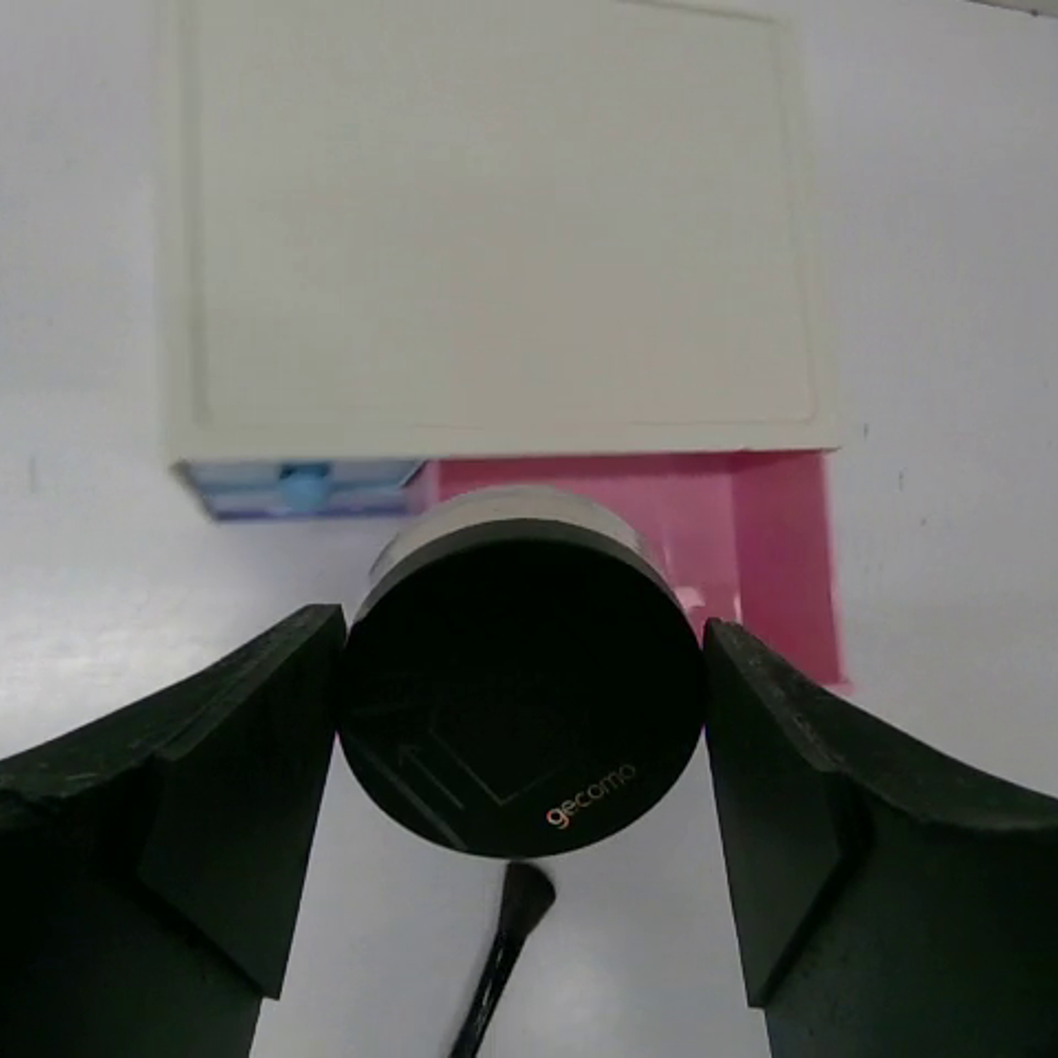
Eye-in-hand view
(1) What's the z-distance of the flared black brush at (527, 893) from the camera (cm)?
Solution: 41.5
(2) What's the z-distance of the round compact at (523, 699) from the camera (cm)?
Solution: 14.2
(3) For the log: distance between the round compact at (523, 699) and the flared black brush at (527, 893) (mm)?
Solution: 309
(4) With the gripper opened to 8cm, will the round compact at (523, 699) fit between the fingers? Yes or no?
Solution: Yes.
